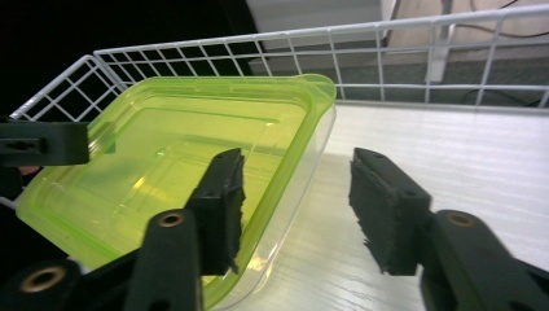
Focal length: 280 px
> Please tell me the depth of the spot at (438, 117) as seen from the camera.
13.8 inches
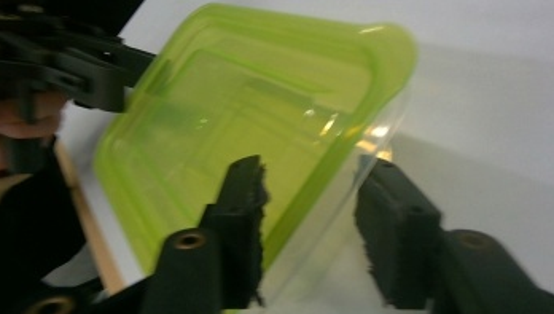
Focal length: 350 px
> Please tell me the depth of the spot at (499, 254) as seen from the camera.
2.5 inches
